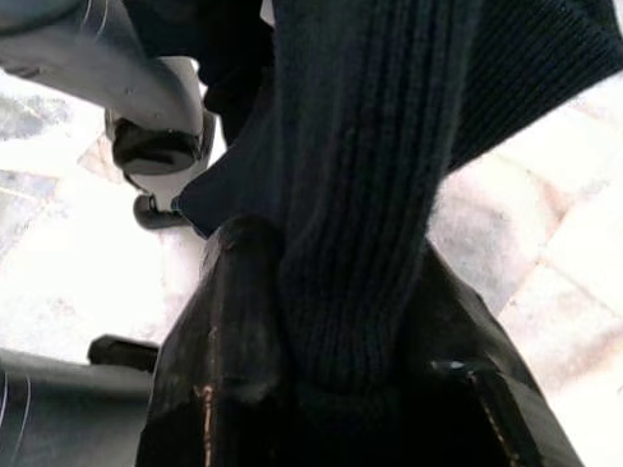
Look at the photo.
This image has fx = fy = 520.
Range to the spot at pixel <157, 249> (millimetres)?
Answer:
778 mm
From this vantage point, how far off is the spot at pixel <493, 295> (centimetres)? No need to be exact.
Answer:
76 cm
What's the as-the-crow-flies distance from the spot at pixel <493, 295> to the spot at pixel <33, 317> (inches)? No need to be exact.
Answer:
27 in
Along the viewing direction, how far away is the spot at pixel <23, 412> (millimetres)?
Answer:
225 mm
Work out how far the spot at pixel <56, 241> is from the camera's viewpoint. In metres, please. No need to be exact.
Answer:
0.79 m
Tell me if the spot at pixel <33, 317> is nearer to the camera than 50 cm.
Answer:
No
